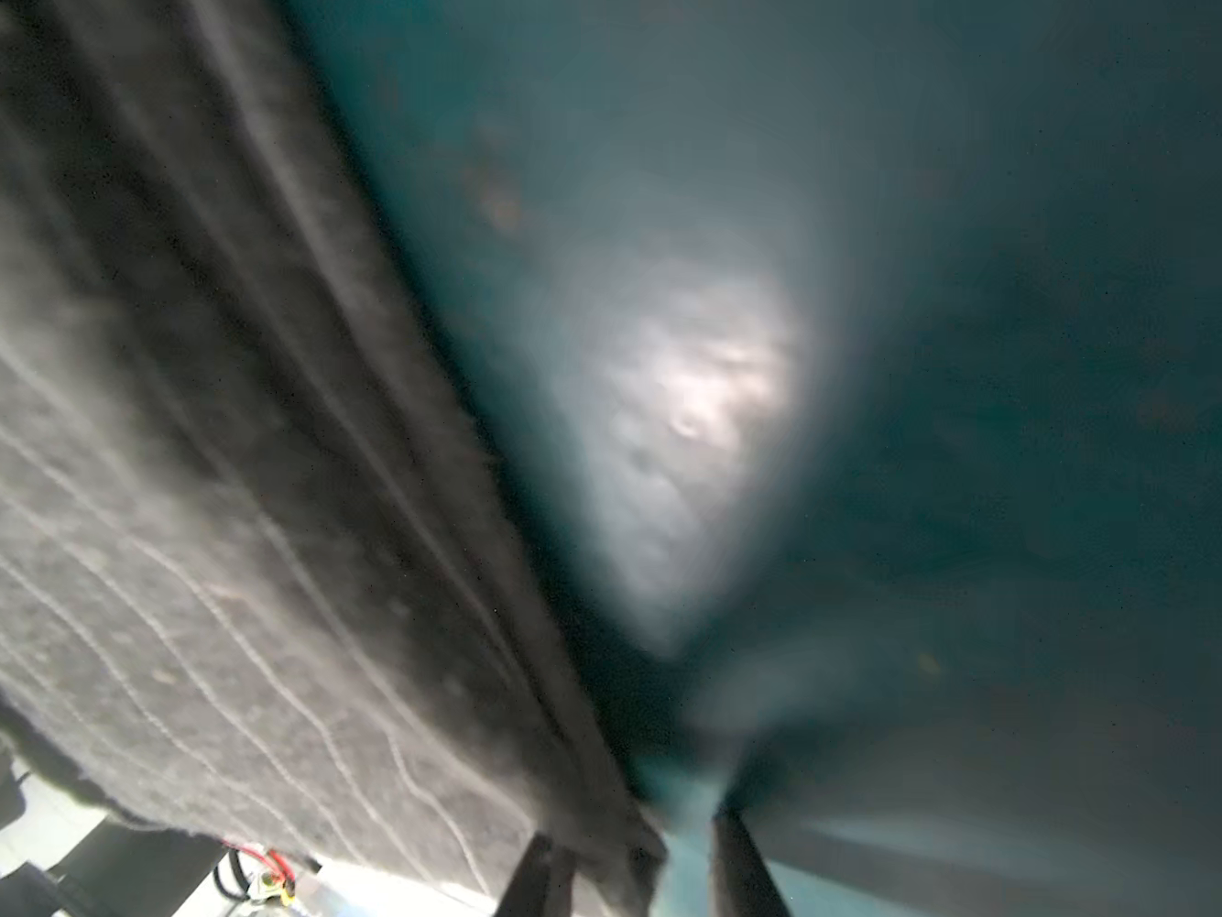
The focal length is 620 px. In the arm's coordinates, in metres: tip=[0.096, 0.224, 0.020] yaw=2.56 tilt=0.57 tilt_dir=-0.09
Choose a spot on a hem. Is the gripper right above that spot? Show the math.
Hem: pixel (616, 878)
Going straight down, the gripper lands at: (611, 851)
Gap right in the image ~ 0.002 m
Gap up in the image ~ -0.005 m
Image right, in the arm's axes = (cos(yaw), sin(yaw)) = (cos(2.56), sin(2.56)) = (-0.836, 0.549)
Image up, in the arm's axes = (-sin(yaw), cos(yaw)) = (-0.549, -0.836)
Move = gap right * image right + gap up * image up = 0.002 * (-0.836, 0.549) + (-0.005) * (-0.549, -0.836) = (0.001, 0.005) m
Target = tip + move = (0.096, 0.224) + (0.001, 0.005) = (0.097, 0.229) m
Distance to move = sqrt(0.001**2 + 0.005**2) = 0.005 m
Lined up (within 0.02 m)? 0.005 < 0.02, so yes
